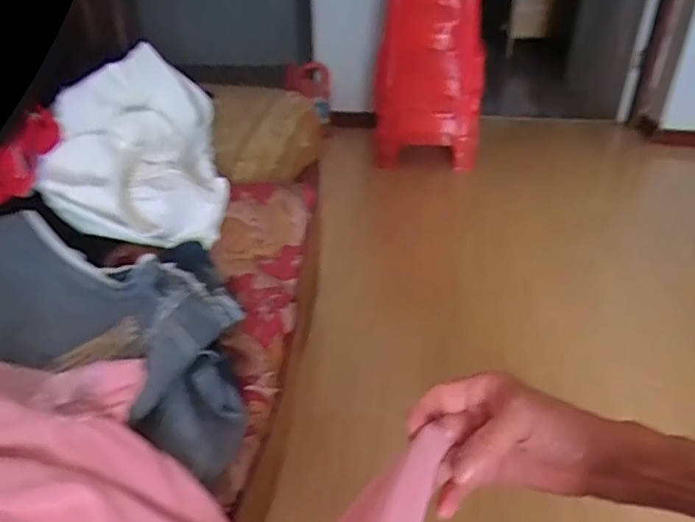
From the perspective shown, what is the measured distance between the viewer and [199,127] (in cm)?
66.4

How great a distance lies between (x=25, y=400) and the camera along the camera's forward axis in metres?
0.381

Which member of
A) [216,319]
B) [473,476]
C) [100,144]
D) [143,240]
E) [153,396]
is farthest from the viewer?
[100,144]

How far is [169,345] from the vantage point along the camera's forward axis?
17.23 inches

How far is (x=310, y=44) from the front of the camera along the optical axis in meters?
2.357

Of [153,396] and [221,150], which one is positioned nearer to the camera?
[153,396]

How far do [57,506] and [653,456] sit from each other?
37.0 centimetres

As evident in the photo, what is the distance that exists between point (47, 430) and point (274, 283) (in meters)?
0.262

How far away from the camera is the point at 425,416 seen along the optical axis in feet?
1.186

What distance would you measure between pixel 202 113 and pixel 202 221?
16.5 centimetres

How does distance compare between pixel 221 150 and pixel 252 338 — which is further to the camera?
pixel 221 150

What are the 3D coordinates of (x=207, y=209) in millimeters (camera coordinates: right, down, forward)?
(-154, -56, 595)

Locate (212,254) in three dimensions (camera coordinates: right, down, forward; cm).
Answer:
(-15.0, -0.7, 60.2)

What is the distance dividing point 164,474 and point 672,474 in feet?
1.095

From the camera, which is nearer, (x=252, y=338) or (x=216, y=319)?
(x=216, y=319)

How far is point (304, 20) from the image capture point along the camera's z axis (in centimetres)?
219.8

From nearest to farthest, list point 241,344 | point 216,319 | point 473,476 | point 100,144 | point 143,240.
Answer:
1. point 473,476
2. point 216,319
3. point 241,344
4. point 143,240
5. point 100,144

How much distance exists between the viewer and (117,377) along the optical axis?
40.6 centimetres

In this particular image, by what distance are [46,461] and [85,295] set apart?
0.605ft

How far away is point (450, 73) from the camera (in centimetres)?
204.2

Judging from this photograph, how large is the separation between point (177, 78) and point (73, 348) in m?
0.369

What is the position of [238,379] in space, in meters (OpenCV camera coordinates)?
(-0.102, 0.110, 0.506)

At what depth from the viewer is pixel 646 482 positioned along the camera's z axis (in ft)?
1.094
